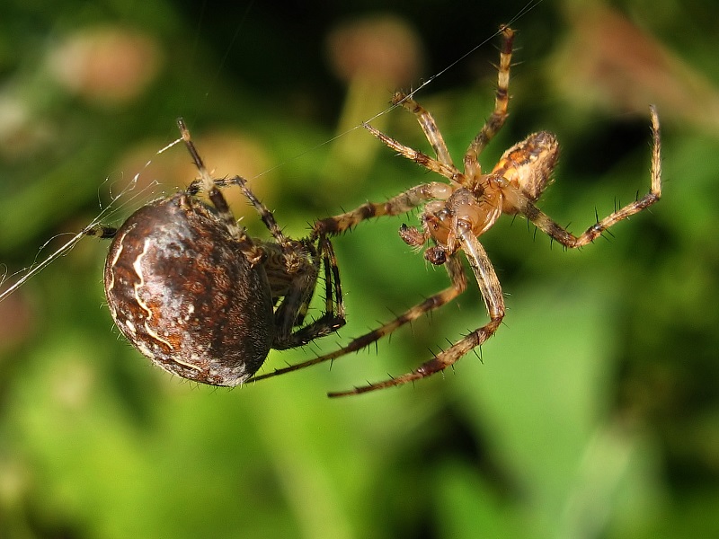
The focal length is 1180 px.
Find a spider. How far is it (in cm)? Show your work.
Location: (469, 216)
Edges: (257, 378), (652, 109)
Span in pixels = sqrt((652 - 257)^2 + (378 - 109)^2) = 478 px
Actual span ≈ 2.5 cm
Depth = focal length * actual span / span in pixels = 1180 * 2.5 / 478 = 6.2 cm
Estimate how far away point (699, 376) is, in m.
0.076
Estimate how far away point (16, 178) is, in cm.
8.1
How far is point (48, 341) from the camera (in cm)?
7.8
